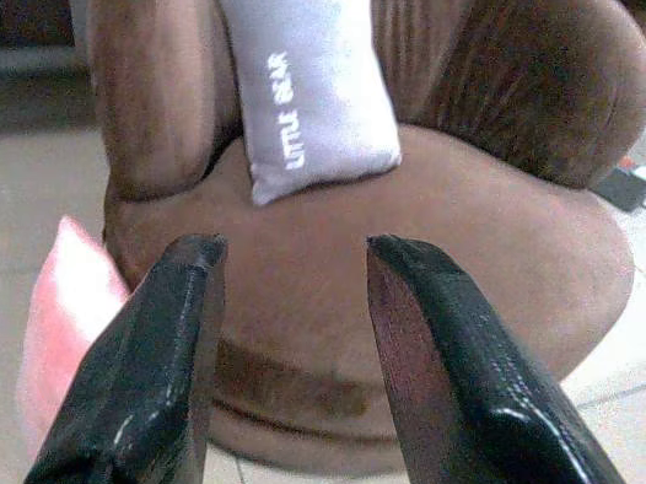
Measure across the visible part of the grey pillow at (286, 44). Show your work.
Physical size ≈ 20.0 cm
Opposite edges: (235, 55), (371, 28)
Size in pixels = sqrt((371 - 235)^2 + (55 - 28)^2) = 139 px
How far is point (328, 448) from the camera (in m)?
0.71
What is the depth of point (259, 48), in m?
0.66
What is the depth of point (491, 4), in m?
0.84
